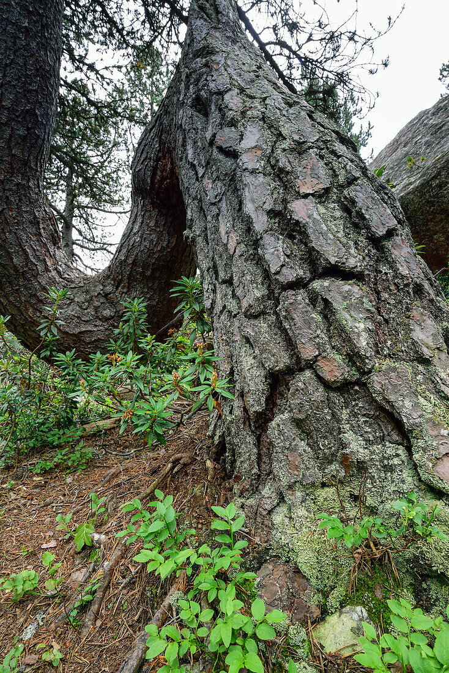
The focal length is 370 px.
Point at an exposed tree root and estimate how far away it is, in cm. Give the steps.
Position in the image: (102, 587)
Endpoints: (82, 640), (125, 538)
Span in the image = √((125 − 82)² + (640 − 538)²) = 111 px
True span ≈ 22.0 cm
Depth = focal length × true span / span in the image = 370 × 22.0 / 111 = 73.3 cm
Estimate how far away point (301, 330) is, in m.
0.646
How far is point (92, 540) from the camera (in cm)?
85.0
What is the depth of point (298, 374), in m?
0.638
